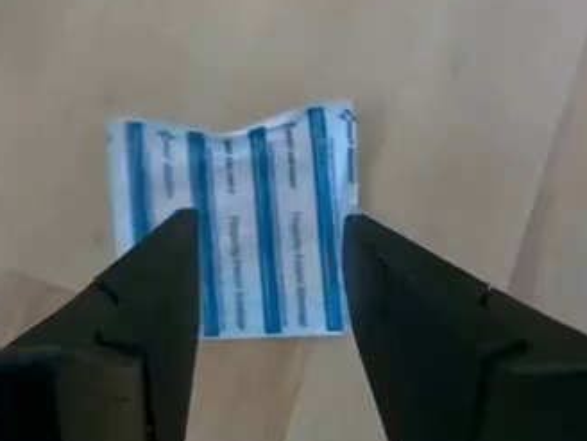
1. How far are the gripper fingertips from the striped packet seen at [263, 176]? I need it in millimeters. No need to be exact.
The fingertips are 41 mm from the striped packet.
